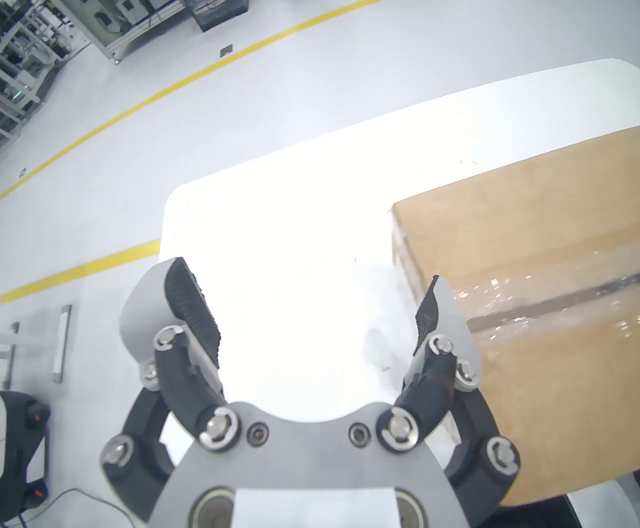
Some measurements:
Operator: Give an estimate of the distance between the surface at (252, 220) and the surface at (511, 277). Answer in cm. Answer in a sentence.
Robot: The surface at (511, 277) lies at a distance from the surface at (252, 220) of about 41.3 centimeters.
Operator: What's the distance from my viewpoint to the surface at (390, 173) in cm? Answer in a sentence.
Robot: The surface at (390, 173) sits 41.3 centimeters from the camera.
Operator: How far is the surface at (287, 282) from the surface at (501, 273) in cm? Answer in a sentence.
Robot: The surface at (287, 282) and the surface at (501, 273) are 30.1 centimeters apart.
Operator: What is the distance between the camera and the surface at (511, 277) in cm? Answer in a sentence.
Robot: From the viewpoint of this photo, the surface at (511, 277) is 17.3 centimeters away.
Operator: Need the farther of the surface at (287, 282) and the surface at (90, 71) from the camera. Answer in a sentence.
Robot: Between the surface at (287, 282) and the surface at (90, 71), the one lying at greater depth is the surface at (90, 71).
